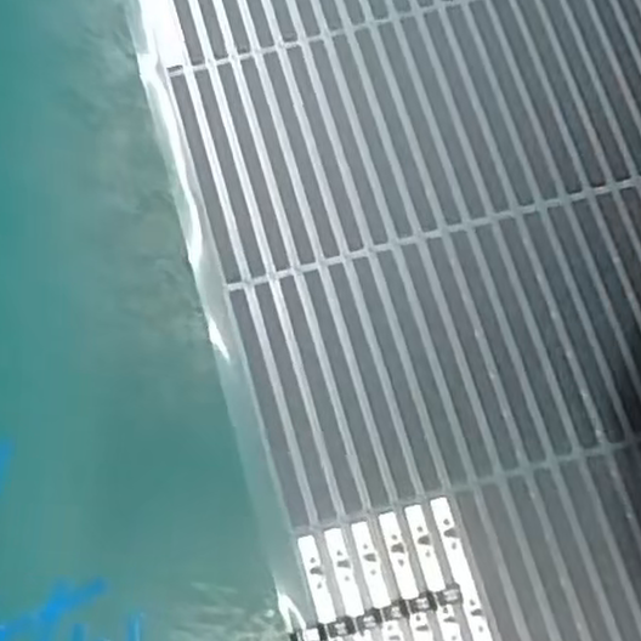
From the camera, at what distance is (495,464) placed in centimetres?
20.7

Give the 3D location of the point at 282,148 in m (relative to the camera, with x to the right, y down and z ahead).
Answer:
(-0.010, -0.046, 0.227)

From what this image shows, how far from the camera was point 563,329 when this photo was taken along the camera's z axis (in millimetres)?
217

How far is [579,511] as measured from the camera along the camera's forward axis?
205 millimetres

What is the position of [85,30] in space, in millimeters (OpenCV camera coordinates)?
(-65, -80, 232)

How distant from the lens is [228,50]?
0.233 m

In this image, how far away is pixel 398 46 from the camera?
237mm

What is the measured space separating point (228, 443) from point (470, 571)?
0.064 metres

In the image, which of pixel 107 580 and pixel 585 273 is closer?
pixel 107 580

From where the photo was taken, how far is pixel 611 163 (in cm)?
23.1

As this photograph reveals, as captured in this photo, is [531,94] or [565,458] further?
[531,94]

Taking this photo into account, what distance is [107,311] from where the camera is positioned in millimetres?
212

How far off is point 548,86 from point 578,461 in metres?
0.101

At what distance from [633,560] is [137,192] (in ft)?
0.497

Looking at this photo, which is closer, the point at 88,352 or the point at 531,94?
the point at 88,352

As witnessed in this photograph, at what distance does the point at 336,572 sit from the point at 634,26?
16.8 centimetres

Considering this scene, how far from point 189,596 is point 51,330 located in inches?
2.90

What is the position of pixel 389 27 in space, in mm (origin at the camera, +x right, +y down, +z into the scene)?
(19, -81, 238)

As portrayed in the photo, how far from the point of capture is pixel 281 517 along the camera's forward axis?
20.1 cm

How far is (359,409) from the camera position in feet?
0.691

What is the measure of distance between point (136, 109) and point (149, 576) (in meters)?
0.121
